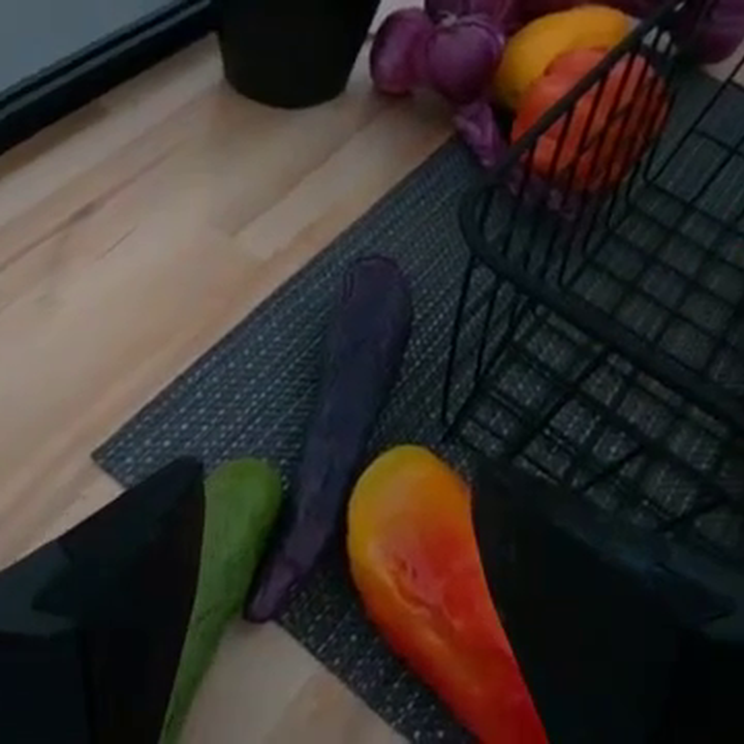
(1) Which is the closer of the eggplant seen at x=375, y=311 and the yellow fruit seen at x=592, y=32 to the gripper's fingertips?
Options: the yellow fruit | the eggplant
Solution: the eggplant
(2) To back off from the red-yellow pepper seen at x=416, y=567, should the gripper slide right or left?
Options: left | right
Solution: left
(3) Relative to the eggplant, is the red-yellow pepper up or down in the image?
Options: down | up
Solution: down
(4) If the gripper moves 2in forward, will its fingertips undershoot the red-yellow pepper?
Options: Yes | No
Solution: Yes
